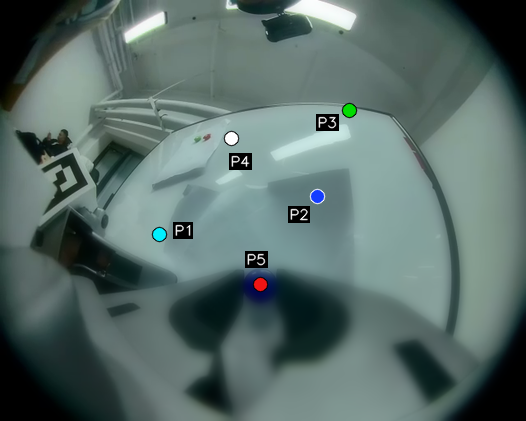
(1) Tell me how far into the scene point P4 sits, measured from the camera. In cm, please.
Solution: 30.9 cm
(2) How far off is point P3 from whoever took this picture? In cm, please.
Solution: 30.0 cm
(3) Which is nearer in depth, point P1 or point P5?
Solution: Point P5
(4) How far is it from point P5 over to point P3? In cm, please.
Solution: 52.8 cm
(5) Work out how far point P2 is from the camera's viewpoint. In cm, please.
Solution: 14.9 cm
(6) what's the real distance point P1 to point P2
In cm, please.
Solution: 25.9 cm
